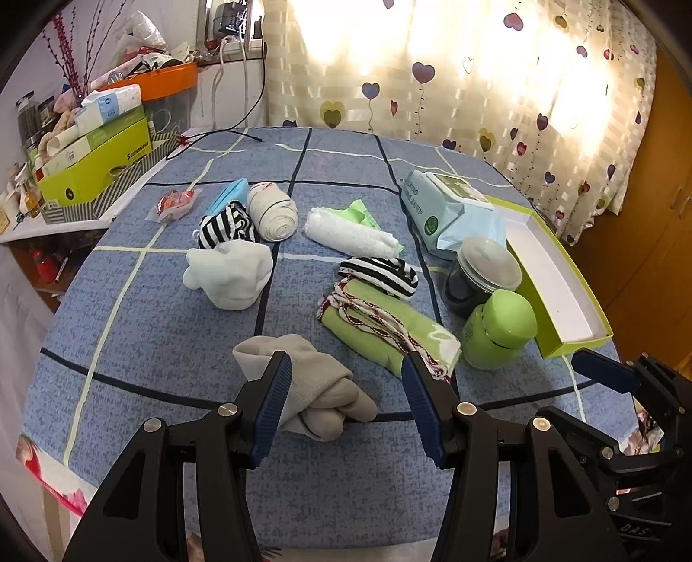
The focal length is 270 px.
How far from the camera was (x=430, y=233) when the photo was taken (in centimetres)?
29.8

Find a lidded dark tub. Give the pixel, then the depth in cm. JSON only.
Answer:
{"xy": [480, 274], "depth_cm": 21.1}

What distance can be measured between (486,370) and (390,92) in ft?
2.226

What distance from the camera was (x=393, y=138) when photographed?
584 mm

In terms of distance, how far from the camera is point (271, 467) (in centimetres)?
14.3

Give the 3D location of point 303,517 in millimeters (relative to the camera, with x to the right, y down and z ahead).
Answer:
(-25, 144, 121)

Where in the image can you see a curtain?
(475,65)

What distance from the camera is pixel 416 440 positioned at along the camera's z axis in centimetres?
16.8

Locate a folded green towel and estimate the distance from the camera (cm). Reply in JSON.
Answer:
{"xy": [377, 328], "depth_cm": 19.3}

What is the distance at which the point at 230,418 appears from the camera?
0.071 m

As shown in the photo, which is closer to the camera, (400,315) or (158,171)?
(400,315)

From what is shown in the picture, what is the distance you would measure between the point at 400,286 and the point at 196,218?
0.270m

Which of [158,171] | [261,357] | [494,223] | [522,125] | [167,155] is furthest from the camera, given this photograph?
[522,125]

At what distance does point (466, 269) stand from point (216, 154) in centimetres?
48.3

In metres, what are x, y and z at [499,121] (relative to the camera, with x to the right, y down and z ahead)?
(0.466, -0.504, 0.575)

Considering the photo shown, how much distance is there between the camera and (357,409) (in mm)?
158

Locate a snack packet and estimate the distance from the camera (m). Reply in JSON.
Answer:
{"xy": [174, 202], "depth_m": 0.278}

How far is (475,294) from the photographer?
22.6cm

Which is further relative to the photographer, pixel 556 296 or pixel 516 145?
pixel 516 145

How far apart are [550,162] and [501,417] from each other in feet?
3.291

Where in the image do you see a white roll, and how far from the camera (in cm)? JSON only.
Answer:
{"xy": [350, 235], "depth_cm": 25.4}

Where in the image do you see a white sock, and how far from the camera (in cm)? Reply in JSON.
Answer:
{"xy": [229, 276], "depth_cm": 20.2}

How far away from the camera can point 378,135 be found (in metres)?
0.617
